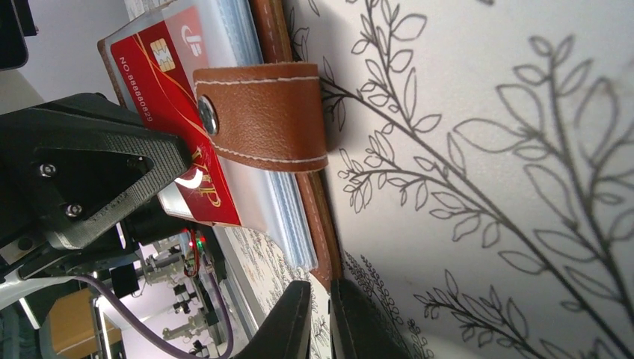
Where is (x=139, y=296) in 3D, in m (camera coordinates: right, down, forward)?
(-1.859, 1.185, 3.305)

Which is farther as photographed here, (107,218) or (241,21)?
(107,218)

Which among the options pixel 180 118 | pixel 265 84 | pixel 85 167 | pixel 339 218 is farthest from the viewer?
pixel 85 167

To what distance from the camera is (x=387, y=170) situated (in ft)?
0.202

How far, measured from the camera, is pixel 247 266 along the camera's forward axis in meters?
0.230

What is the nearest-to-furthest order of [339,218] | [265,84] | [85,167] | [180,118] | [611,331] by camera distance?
[611,331] → [265,84] → [339,218] → [180,118] → [85,167]

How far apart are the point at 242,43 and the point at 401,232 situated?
0.058 metres

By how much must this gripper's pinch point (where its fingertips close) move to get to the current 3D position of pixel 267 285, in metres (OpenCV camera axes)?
(-0.032, 0.027, 0.095)

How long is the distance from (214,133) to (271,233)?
3.9cm

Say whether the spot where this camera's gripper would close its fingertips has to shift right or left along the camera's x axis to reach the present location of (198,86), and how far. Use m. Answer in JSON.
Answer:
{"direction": "left", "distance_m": 0.031}

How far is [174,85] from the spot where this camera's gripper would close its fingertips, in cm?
9.6

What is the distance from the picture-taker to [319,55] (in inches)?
2.74

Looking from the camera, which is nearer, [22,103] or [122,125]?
[122,125]

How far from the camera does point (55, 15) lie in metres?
0.435

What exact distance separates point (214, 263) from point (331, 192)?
0.267 m

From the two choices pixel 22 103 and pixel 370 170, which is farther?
pixel 22 103

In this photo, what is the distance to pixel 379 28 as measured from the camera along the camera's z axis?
0.052 m

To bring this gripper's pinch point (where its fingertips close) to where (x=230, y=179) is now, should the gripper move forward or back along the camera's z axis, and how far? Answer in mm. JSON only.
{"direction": "forward", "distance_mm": 27}

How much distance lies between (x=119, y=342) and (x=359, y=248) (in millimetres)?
4363

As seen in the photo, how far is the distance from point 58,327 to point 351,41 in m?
4.504

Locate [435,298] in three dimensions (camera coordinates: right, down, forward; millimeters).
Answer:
(22, 22, 61)

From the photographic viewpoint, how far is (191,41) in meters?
0.100

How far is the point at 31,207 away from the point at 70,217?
0.69 inches

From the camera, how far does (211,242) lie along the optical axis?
0.314 meters

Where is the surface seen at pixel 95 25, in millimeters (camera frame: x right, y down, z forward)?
(-327, -231, 466)

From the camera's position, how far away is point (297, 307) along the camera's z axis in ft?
0.243

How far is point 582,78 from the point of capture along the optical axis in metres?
0.031
